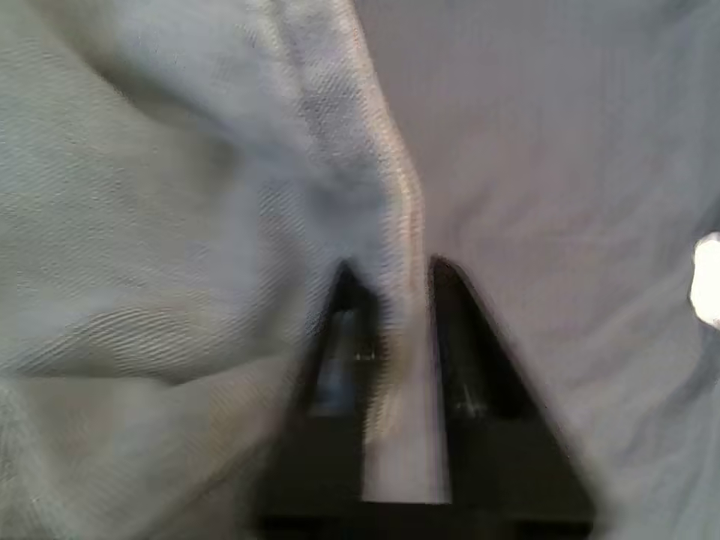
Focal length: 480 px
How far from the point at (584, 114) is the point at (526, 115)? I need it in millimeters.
Around 44 millimeters.

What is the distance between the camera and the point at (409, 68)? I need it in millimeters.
Close to 225 millimeters.

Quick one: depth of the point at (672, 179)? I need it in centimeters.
31.4 centimeters.

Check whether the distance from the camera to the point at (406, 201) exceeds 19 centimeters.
nope

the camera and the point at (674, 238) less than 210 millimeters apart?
nope

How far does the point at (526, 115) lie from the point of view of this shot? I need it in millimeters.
The camera is 258 millimeters from the point at (526, 115).

